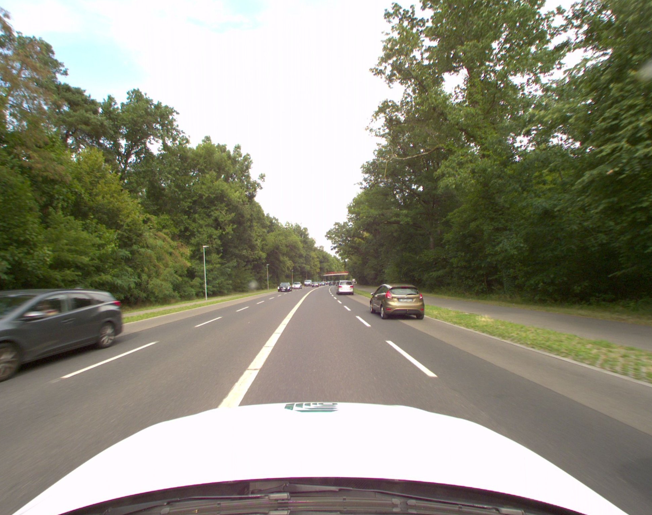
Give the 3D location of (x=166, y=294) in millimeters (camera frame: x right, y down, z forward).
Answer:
(-12419, 2843, 24285)

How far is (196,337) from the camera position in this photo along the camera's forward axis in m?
8.64

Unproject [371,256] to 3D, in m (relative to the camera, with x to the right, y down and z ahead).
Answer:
(10.36, 0.05, 77.39)

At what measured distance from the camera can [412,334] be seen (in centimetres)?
941

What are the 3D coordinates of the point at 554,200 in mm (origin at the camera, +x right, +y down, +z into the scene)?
(10107, -2457, 15337)

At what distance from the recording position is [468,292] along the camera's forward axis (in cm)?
2785

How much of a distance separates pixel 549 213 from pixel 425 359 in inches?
637

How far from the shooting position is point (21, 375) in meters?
5.05

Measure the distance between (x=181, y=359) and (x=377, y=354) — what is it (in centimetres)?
394

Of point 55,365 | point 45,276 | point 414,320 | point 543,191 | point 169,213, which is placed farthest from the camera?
point 169,213

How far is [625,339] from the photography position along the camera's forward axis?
8193mm

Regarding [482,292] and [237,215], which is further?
[237,215]

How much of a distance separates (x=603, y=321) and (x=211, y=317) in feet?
47.4

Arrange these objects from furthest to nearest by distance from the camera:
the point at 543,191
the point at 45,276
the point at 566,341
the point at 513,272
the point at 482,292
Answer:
1. the point at 482,292
2. the point at 513,272
3. the point at 543,191
4. the point at 45,276
5. the point at 566,341

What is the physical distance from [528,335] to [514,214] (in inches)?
598

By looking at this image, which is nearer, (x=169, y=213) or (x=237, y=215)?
(x=169, y=213)

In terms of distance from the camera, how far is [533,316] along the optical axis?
1311cm

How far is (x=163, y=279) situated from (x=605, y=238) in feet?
87.4

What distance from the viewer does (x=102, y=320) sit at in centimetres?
718

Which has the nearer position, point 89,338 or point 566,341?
point 89,338

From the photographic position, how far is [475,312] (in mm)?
15144

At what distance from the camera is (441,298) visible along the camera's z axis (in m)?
25.4

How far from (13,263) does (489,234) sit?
2606 cm
